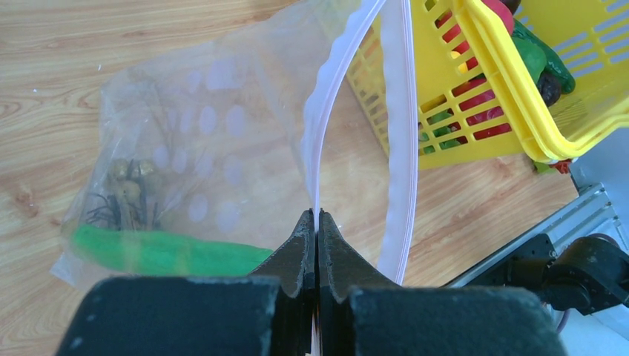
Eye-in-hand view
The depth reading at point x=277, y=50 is 16.9 inches.
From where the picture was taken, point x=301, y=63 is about 16.9 inches away.
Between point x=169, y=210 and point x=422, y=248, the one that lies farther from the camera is point x=422, y=248.
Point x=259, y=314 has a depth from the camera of 1.3 inches.
